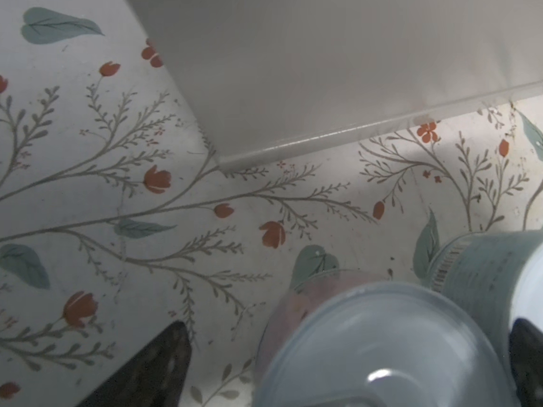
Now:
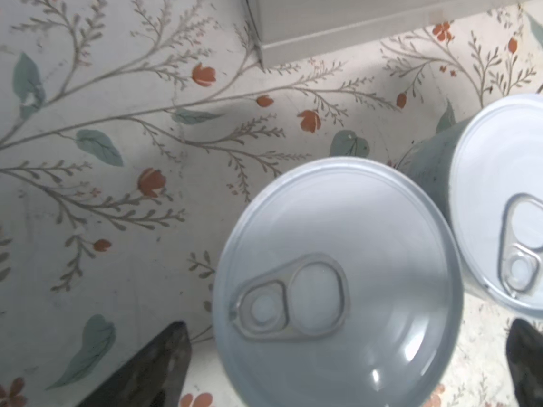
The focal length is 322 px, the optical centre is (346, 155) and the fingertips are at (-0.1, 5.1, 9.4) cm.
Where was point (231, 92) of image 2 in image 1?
[186, 200]
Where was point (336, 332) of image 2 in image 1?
out of view
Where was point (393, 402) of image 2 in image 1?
out of view
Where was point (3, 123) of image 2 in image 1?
out of view
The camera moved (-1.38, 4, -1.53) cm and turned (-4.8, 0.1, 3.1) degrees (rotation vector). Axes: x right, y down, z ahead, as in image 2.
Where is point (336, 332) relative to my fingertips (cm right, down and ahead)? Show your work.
In image 1: out of view, so can't triangulate
Depth by eye ≈ 9.3 cm
Right of the camera ≈ -0.3 cm
Down from the camera ≈ 4.8 cm
From the fingertips = (right, down, depth) - fingertips = (-0.3, 4.8, 9.3) - (-0.1, 5.1, 9.4) = (-0.2, -0.3, -0.1) cm
Would the fingertips close on that exact spot? yes
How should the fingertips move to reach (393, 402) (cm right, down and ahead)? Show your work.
In image 1: out of view, so can't triangulate
Depth by eye ≈ 9.3 cm
Right of the camera ≈ 1.4 cm
Down from the camera ≈ 6.7 cm
From the fingertips = (right, down, depth) - fingertips = (1.4, 6.7, 9.3) - (-0.1, 5.1, 9.4) = (1.5, 1.6, -0.1) cm
Would the fingertips close on that exact spot? maybe
